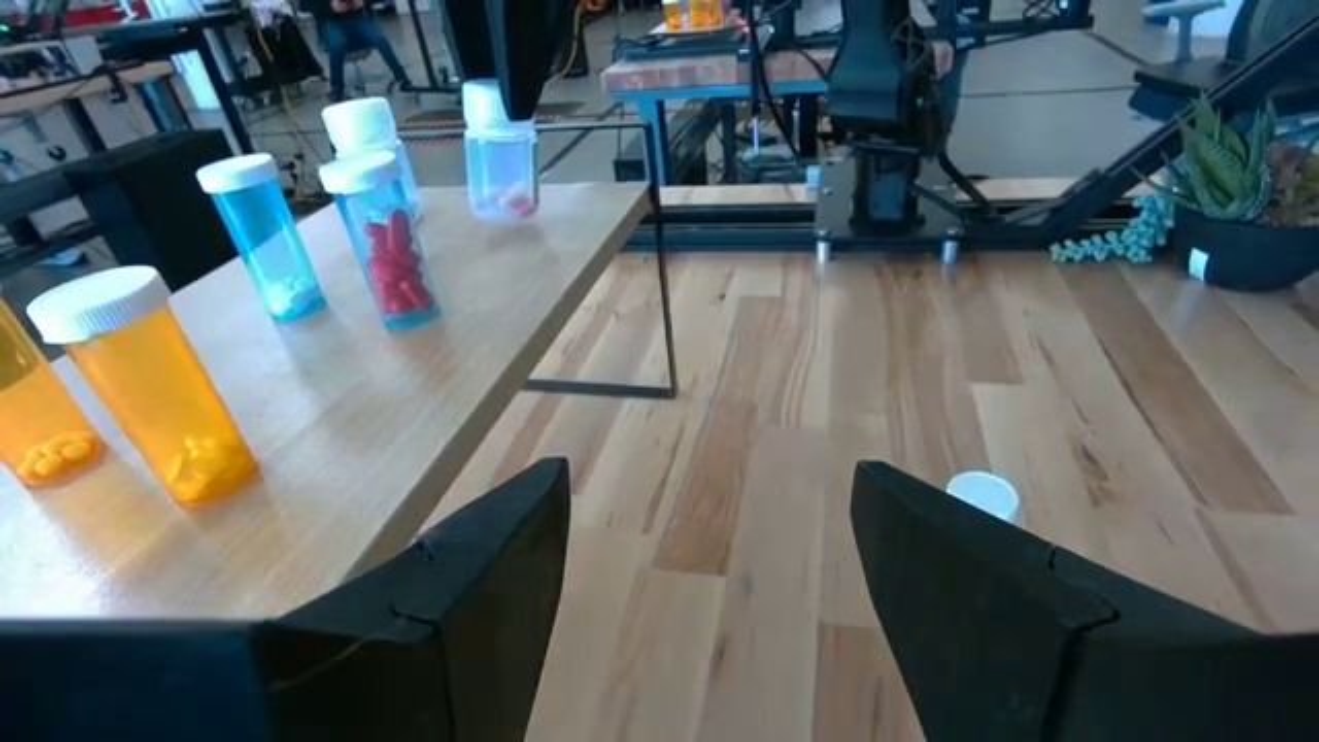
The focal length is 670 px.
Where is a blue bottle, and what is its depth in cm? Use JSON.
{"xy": [240, 178], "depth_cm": 25.0}
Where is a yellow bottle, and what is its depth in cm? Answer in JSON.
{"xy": [104, 316], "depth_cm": 15.4}
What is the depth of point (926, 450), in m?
0.384
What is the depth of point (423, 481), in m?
0.184
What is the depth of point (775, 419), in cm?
42.3
